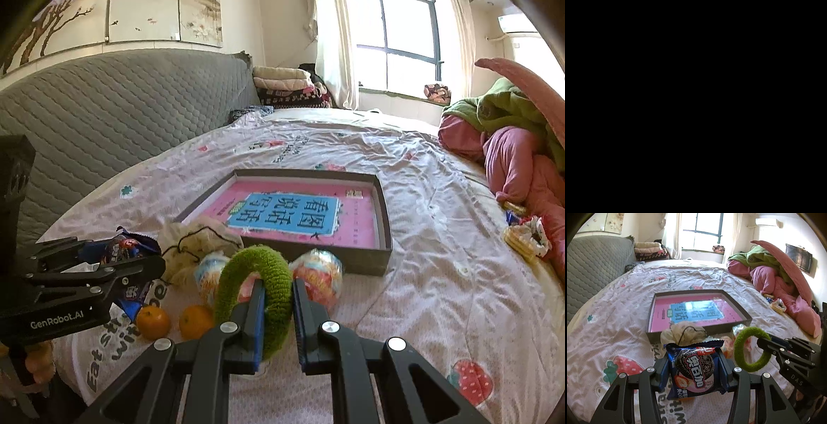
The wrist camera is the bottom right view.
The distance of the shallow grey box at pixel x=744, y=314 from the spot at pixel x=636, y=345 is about 0.34 meters.
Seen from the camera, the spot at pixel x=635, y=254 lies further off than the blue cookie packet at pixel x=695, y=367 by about 1.11 meters.
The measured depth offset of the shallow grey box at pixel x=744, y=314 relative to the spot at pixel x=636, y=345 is 0.10 meters.
